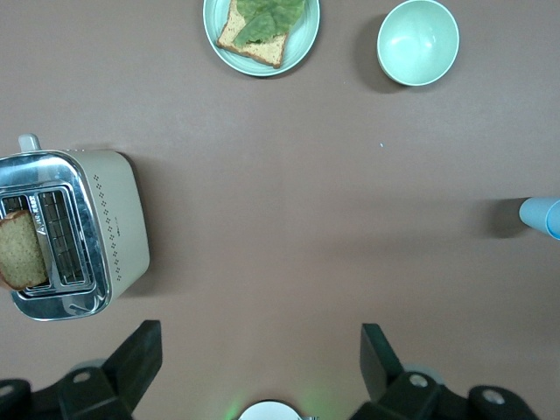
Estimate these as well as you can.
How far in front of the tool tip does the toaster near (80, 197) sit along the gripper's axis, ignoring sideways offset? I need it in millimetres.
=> 316 mm
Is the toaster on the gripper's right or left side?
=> left
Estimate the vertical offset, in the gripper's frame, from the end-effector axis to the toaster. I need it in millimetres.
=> up 58 mm
